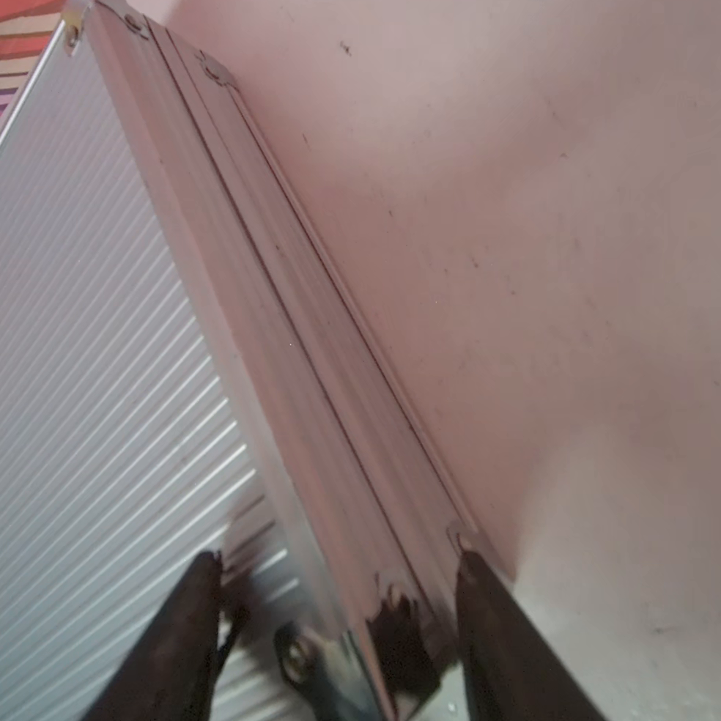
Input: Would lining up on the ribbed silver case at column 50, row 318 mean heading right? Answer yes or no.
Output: no
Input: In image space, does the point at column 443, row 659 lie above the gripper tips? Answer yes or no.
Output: no
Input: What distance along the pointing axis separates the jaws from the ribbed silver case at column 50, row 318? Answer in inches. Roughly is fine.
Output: 3 in
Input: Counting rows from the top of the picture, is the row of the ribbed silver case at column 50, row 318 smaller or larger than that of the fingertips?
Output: smaller
